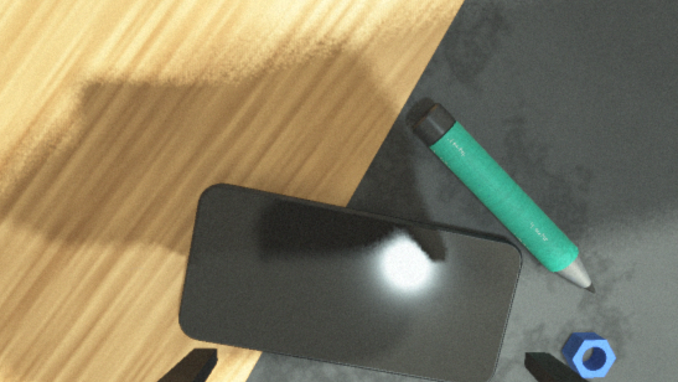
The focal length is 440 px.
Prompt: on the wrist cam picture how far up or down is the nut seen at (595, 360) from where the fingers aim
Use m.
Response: 0.038 meters down

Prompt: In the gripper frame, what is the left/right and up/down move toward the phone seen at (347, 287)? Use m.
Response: 0.007 meters to the left, 0.004 meters up

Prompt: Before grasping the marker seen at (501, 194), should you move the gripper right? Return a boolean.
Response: true

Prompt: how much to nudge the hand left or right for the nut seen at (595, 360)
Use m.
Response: 0.119 meters to the right

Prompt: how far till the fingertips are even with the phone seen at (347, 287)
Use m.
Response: around 0.069 meters

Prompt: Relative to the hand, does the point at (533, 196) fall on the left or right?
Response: right

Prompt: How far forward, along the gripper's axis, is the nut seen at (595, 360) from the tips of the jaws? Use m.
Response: around 0.080 meters

